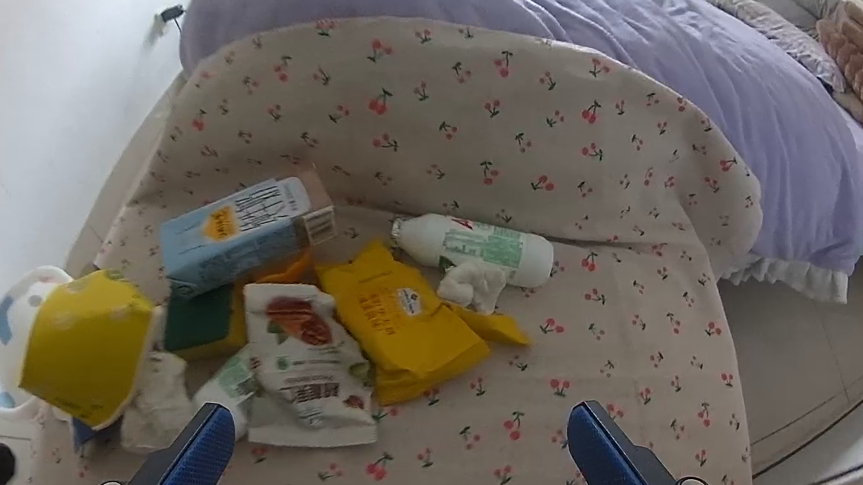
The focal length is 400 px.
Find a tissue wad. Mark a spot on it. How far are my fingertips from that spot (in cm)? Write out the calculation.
Where the fingertips would meet: at (407, 402), depth: about 12.9 cm
Tissue wad: at (472, 287), depth: about 26.4 cm
Ahead = object depth - fingertip depth = 26.4 - 12.9 = 13.5 cm
Right of the fingertips: about 4.4 cm
Down from the fingertips: about -4.0 cm
Total distance = sqrt(ahead^2 + right^2 + down^2) = sqrt(13.5^2 + 4.4^2 + (-4.0)^2) = 14.8 cm
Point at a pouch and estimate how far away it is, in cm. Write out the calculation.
Pixel: (304, 355)
Edges: (255, 366), (368, 362)
Span in the image = sqrt((368 - 255)^2 + (366 - 362)^2) = 113 px
Physical span: about 6.5 cm
Depth = focal length * physical span / span in the image = 400 * 6.5 / 113 = 23.0 cm
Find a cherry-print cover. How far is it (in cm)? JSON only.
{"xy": [465, 484], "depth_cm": 21.5}
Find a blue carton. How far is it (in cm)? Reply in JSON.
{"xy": [233, 239], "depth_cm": 23.0}
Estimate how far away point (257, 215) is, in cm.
24.1
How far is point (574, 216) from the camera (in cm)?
28.4
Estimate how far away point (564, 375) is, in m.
0.25
